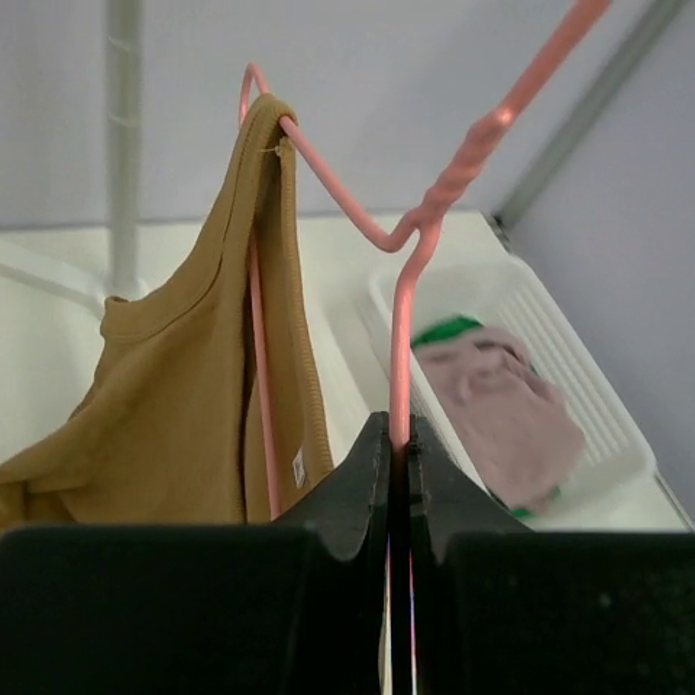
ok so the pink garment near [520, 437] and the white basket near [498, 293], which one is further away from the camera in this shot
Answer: The white basket
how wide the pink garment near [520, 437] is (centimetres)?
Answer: 11.5 cm
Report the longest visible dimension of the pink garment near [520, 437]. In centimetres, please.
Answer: 20.0 cm
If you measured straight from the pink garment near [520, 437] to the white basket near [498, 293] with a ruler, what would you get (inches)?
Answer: 11.1 in
